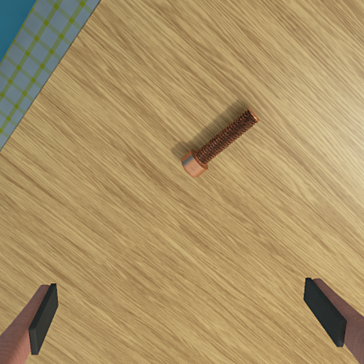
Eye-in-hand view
[INFO] farther object (the spot at pixel (283, 302) | the spot at pixel (159, 24)): The spot at pixel (283, 302).
[INFO] the spot at pixel (20, 42) vs the bolt seen at (217, 144) farther: The spot at pixel (20, 42).
[INFO] depth margin the spot at pixel (168, 339) over the spot at pixel (48, 159): 11.1 centimeters.
[INFO] the spot at pixel (90, 141) observed depth: 45.6 centimeters.
[INFO] depth reading for the spot at pixel (208, 209): 47.7 centimeters.
[INFO] straight-line distance the bolt seen at (217, 144) to the spot at pixel (168, 339): 34.9 centimeters.
